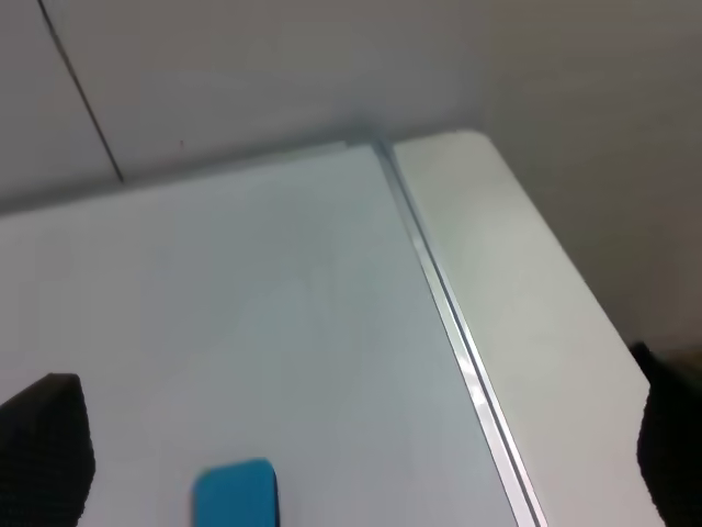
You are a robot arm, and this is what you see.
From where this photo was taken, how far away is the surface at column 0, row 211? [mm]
750 mm from the camera.

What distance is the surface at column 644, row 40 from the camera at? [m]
0.719 m, roughly.

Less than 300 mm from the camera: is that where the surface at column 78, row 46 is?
No.

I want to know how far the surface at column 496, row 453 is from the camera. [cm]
48.7 cm.

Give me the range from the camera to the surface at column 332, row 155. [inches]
I'd say 31.3 in.

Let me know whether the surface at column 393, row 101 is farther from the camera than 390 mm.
Yes.

